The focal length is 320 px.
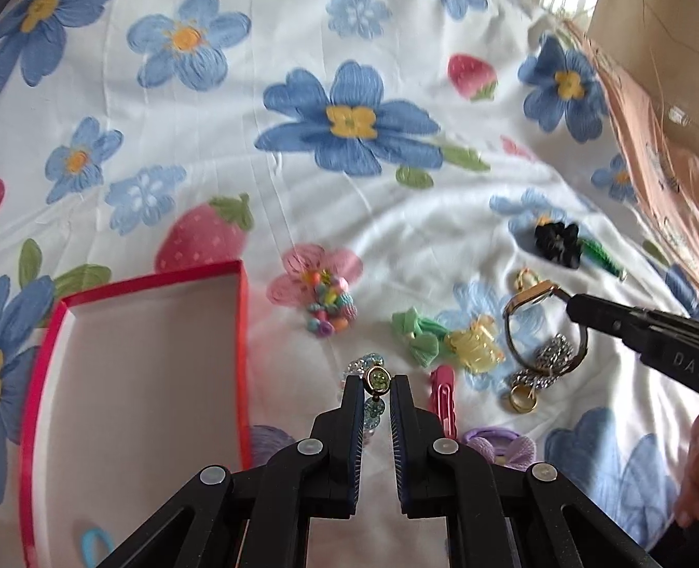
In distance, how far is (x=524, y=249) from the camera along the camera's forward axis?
0.303 meters

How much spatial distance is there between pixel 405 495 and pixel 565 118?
2.537 feet

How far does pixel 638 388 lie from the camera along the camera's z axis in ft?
0.641

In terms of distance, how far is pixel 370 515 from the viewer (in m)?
0.147

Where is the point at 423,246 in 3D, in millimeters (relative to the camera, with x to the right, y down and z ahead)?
(70, -36, 299)

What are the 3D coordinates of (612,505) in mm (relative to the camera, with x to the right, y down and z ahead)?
(184, 156, 127)

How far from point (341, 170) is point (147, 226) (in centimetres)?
24.4

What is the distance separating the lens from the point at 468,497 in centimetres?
5.6

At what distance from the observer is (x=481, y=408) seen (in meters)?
0.199

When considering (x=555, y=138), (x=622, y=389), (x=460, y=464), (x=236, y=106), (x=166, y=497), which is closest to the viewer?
(x=460, y=464)

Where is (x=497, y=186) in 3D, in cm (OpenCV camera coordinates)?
(20.2, -13.9, 40.0)

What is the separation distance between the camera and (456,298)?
10.29 inches

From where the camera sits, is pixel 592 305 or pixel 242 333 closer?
pixel 592 305

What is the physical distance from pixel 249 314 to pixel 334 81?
0.402 meters

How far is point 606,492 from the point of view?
0.133m

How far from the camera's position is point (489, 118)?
52.9 centimetres

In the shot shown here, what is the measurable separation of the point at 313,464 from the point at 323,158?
38.9 cm

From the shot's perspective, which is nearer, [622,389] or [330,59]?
[622,389]

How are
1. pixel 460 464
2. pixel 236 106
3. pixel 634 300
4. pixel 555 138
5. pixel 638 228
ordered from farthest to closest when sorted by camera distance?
1. pixel 555 138
2. pixel 638 228
3. pixel 236 106
4. pixel 634 300
5. pixel 460 464

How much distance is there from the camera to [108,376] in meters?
0.202

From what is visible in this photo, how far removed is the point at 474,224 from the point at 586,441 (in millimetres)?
247

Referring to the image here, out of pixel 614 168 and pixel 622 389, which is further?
pixel 614 168

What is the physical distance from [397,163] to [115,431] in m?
0.429
